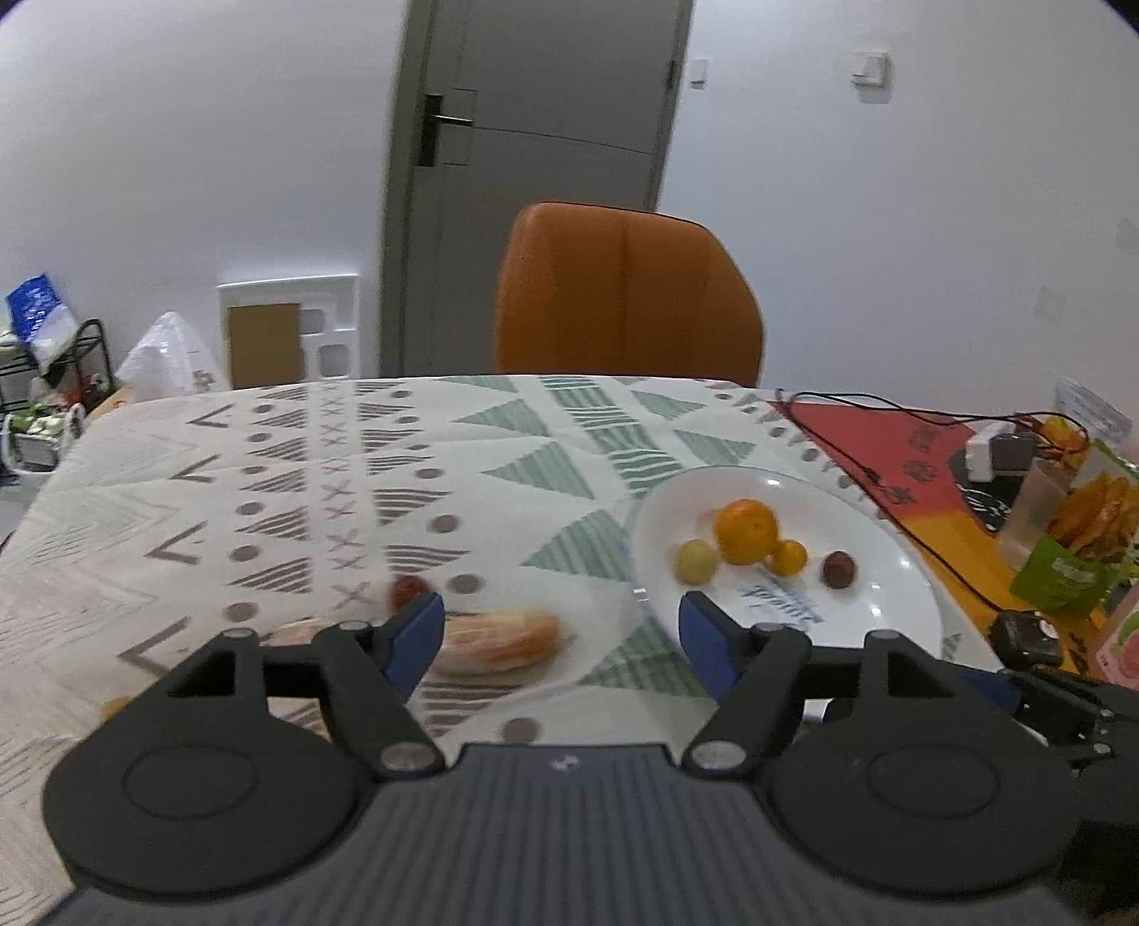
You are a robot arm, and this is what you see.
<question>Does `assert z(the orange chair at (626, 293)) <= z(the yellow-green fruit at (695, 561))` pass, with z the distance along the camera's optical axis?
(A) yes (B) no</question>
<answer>(B)</answer>
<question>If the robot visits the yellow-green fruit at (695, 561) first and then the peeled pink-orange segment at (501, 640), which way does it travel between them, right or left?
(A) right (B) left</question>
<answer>(B)</answer>
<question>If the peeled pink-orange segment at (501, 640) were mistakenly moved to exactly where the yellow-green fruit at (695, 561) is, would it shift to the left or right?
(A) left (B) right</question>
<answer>(B)</answer>
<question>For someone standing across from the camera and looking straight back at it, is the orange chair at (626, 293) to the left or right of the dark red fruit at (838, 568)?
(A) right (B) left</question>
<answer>(A)</answer>
